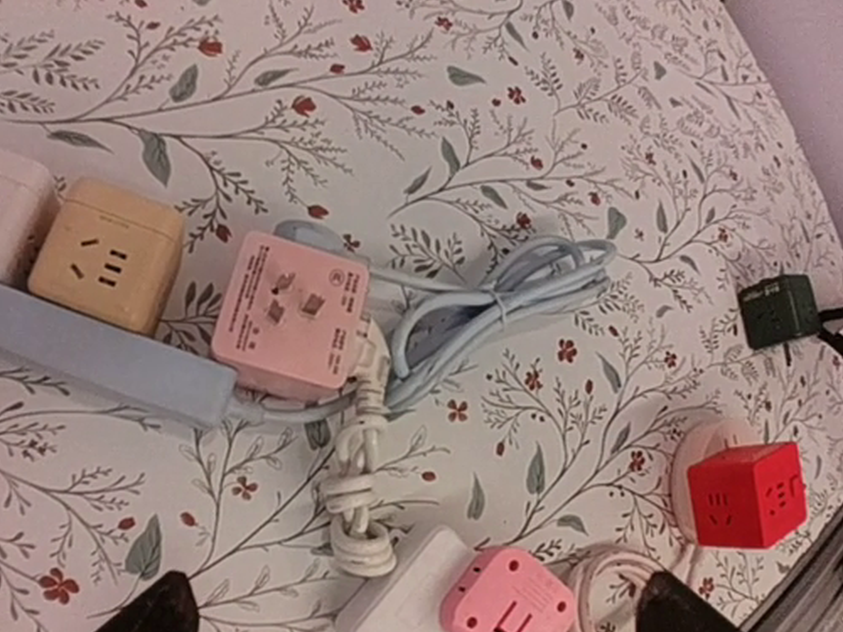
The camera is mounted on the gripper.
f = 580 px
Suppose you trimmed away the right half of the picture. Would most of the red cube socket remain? No.
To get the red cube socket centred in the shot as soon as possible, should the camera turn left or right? Right.
